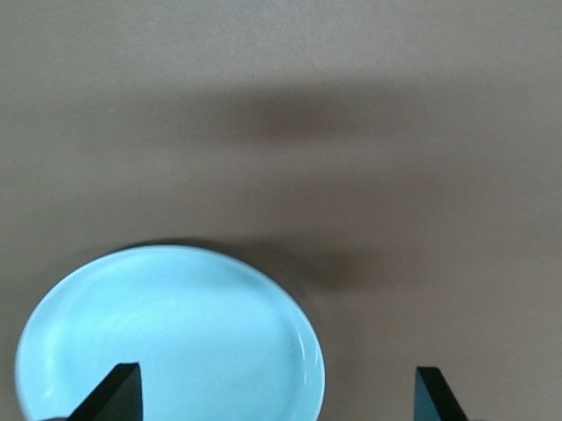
Operator: distance camera the spot at pixel x=420, y=236
A. 13.0 cm
B. 6.0 cm
C. 2.7 cm
D. 28.6 cm
Robot: D. 28.6 cm
Operator: How far back from the lens is the plate near x=173, y=367?
A. 8.6 cm
B. 59.5 cm
C. 31.2 cm
D. 16.4 cm
Robot: C. 31.2 cm
Operator: How much distance lies between the spot at pixel x=420, y=236 and the plate near x=173, y=367, point to point?
A. 18.2 cm
B. 9.2 cm
C. 4.6 cm
D. 2.3 cm
Robot: A. 18.2 cm
